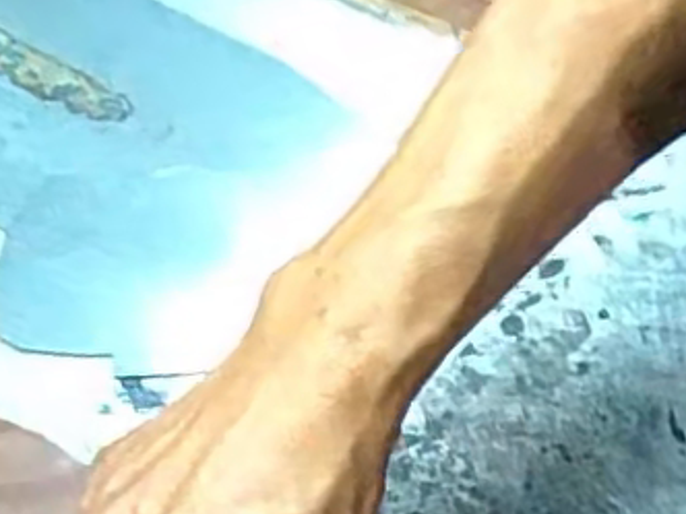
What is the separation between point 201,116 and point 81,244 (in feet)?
0.296

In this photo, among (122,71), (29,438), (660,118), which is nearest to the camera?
(660,118)

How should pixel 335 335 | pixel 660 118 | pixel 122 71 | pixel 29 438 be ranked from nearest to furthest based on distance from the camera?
1. pixel 335 335
2. pixel 660 118
3. pixel 29 438
4. pixel 122 71

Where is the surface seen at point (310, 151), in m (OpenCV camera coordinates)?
(-0.014, -0.047, 0.520)

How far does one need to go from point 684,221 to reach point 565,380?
9.8 centimetres

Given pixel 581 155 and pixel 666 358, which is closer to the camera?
pixel 581 155

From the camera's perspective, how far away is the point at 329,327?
12.20 inches

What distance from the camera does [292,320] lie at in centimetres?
31.7

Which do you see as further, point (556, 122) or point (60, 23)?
point (60, 23)

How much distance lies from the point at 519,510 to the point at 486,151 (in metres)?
0.146

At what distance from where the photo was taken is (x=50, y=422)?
0.421m

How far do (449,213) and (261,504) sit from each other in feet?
0.301

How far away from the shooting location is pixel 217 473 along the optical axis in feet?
0.974

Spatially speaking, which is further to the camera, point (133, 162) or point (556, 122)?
point (133, 162)

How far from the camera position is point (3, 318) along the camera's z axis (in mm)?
450

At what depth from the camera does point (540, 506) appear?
0.404 metres

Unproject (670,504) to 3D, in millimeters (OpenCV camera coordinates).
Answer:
(115, 87, 404)

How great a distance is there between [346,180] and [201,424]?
0.221m

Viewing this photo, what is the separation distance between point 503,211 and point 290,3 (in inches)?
11.75

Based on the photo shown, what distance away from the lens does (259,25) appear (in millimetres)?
577

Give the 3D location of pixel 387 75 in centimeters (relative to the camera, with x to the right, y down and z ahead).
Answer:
(2.1, -8.6, 55.7)

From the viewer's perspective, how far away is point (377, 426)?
0.305 m

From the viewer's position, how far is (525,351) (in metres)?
0.448
